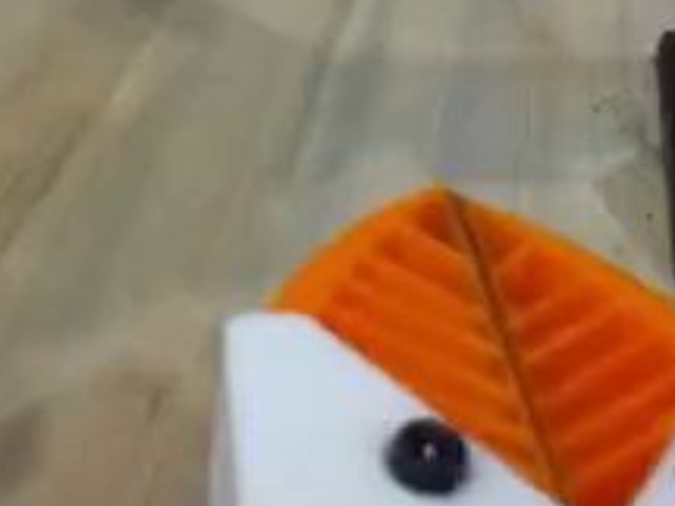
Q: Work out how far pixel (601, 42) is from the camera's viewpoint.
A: 60.4 centimetres.
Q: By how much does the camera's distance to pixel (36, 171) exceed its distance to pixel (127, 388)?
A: 8.1 centimetres.
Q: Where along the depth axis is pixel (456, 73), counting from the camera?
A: 56.0 centimetres.
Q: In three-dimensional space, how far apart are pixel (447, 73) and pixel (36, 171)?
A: 21.0 centimetres.
